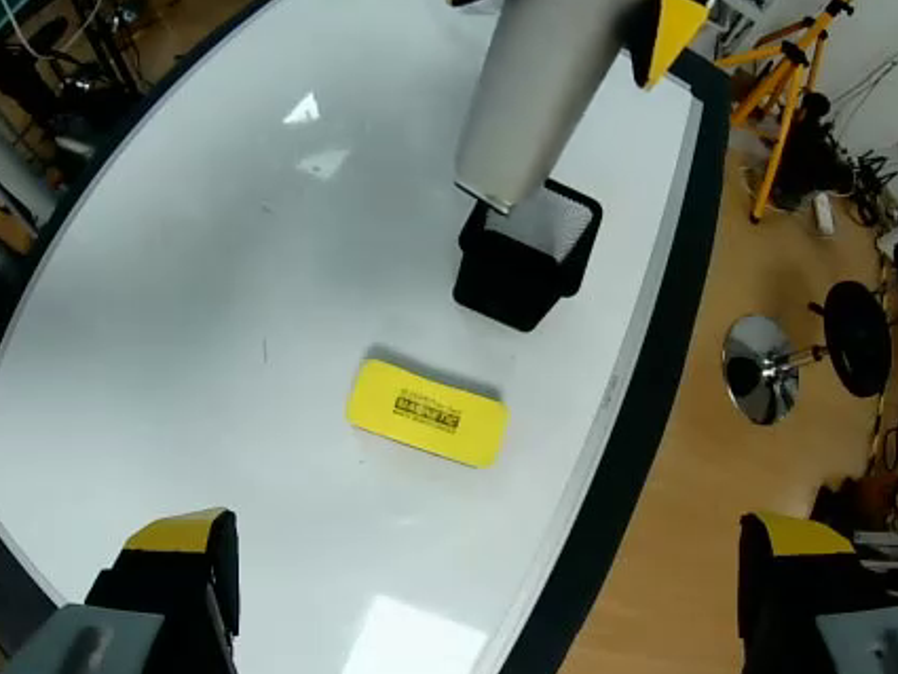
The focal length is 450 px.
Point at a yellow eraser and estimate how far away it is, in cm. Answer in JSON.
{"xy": [457, 423], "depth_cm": 30.4}
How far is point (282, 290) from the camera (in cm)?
33.5
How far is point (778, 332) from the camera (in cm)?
135.4
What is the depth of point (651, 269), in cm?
39.9
